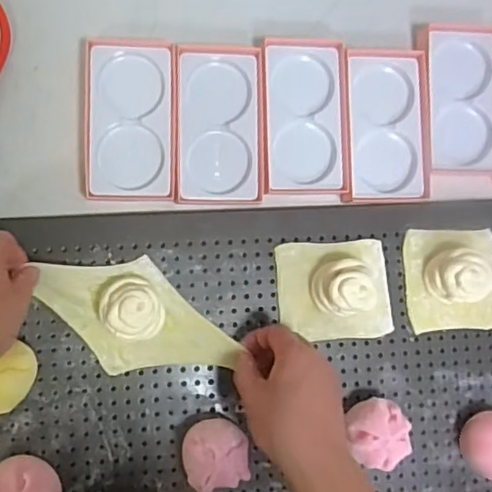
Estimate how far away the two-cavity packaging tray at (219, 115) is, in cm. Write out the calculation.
Opposite edges: (218, 46), (218, 203)
Real span ≈ 15.0 cm
Apparent span = 203 - 46 = 157 px
Focal length ≈ 580 px
Distance = focal length · real span / apparent span = 580 · 15.0 / 157 = 55.4 cm
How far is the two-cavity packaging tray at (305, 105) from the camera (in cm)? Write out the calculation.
Opposite edges: (303, 39), (307, 192)
Real span ≈ 15.0 cm
Apparent span = √((307 - 303)² + (192 - 39)²) = 153 px
Distance = focal length · real span / apparent span = 580 · 15.0 / 153 = 56.9 cm
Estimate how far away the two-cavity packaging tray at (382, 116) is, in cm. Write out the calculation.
Opposite edges: (386, 49), (390, 201)
Real span ≈ 15.1 cm
Apparent span = √((390 - 386)² + (201 - 49)²) = 152 px
Distance = focal length · real span / apparent span = 580 · 15.1 / 152 = 57.6 cm
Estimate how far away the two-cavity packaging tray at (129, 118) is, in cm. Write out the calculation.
Opposite edges: (129, 41), (129, 199)
Real span ≈ 15.0 cm
Apparent span = 199 - 41 = 158 px
Distance = focal length · real span / apparent span = 580 · 15.0 / 158 = 55.1 cm
